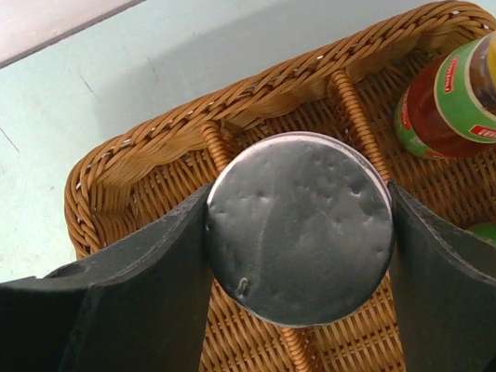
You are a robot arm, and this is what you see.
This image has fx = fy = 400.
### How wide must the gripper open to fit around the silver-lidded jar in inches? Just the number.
2.1

